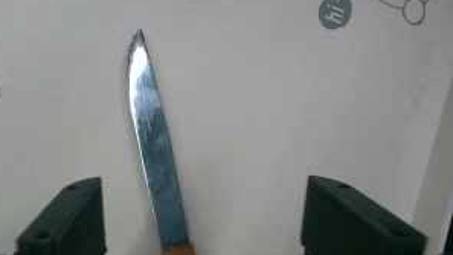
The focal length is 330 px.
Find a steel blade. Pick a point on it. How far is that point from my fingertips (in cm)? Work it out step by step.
Where the fingertips would meet: pixel (206, 197), depth ≈ 11.4 cm
Steel blade: pixel (154, 145), depth ≈ 15.3 cm
Forward = object depth - fingertip depth = 15.3 - 11.4 = 3.9 cm
Right of the fingertips ≈ -2.1 cm
Down from the fingertips ≈ -2.1 cm
Total distance = sqrt(forward^2 + right^2 + down^2) = sqrt(3.9^2 + (-2.1)^2 + (-2.1)^2) = 4.9 cm
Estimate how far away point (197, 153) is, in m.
0.157
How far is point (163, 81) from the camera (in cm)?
16.5
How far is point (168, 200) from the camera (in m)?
0.147
